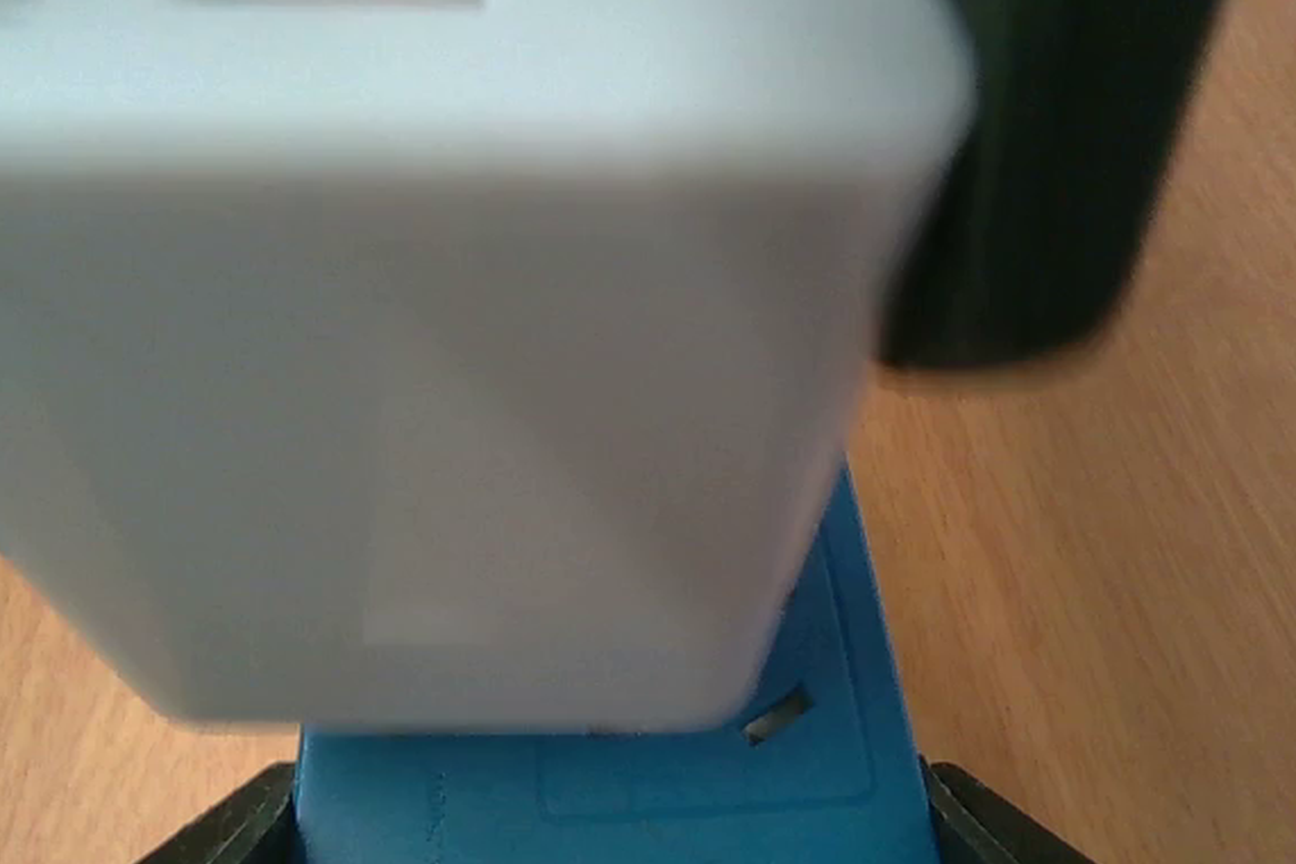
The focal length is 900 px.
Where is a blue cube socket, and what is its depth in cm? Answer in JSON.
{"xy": [761, 846], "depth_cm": 7.9}
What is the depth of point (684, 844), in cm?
7.9
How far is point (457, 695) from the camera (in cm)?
7.3
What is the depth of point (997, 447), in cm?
21.2
